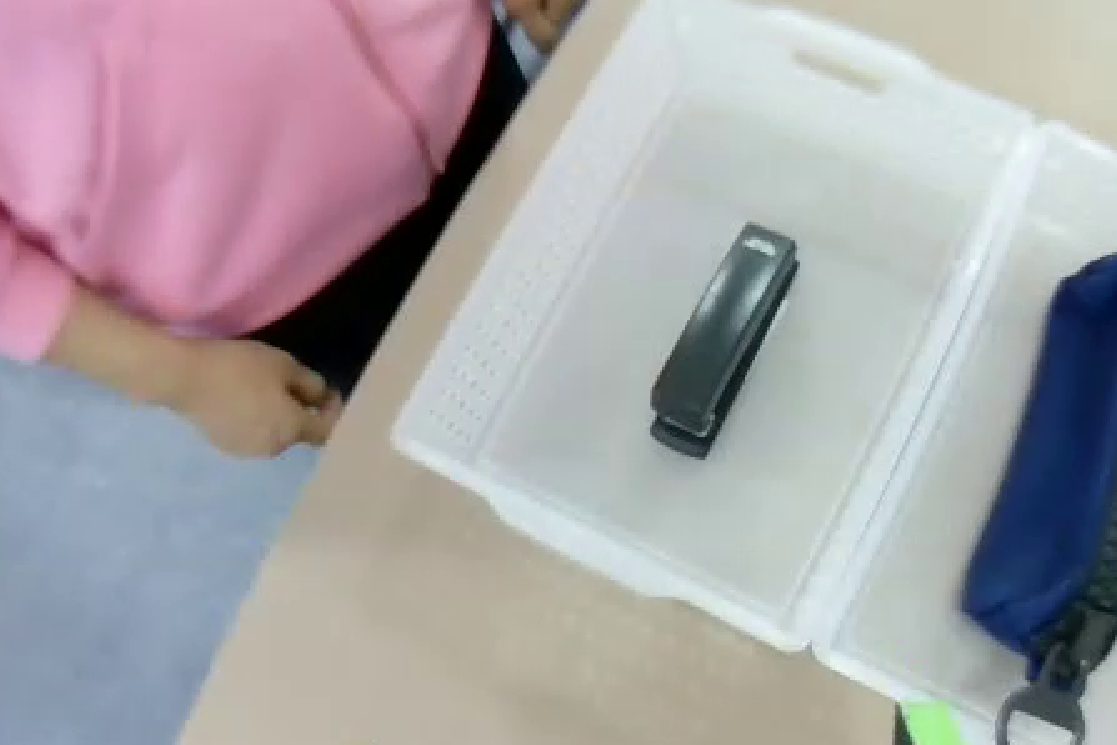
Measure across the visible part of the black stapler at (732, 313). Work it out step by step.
True size ≈ 12.1 cm
Endpoints: (667, 447), (772, 233)
Size in the image = √((772 - 667)² + (447 - 233)²) = 238 px
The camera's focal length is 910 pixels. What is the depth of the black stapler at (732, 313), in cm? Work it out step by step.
Depth = focal length · true size / size in the image = 910 · 12.1 / 238 = 46.3 cm
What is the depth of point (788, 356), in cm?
46.7
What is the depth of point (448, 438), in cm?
45.4
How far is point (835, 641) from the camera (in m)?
0.432
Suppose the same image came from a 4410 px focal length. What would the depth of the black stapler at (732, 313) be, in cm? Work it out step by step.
Depth = focal length · true size / size in the image = 4410 · 12.1 / 238 = 224.2 cm
